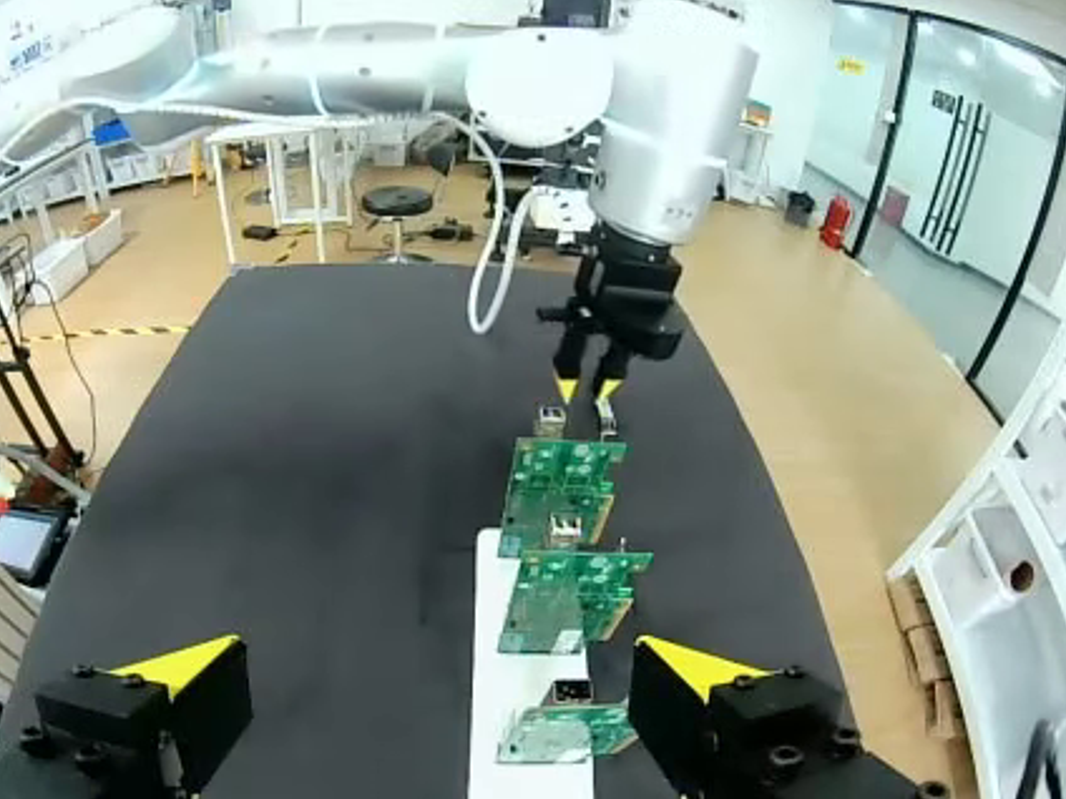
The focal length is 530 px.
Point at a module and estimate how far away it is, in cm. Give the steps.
Location: (561, 483)
Edge pixels: (506, 496), (611, 503)
Size in the image = sqrt((611 - 506)^2 + (503 - 496)^2) = 105 px
True size: about 6.8 cm
Depth = focal length * true size / size in the image = 530 * 6.8 / 105 = 34.3 cm
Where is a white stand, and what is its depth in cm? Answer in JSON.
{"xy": [506, 792], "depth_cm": 28.5}
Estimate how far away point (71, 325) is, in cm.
205.3
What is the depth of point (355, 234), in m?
2.633
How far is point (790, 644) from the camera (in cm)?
35.5
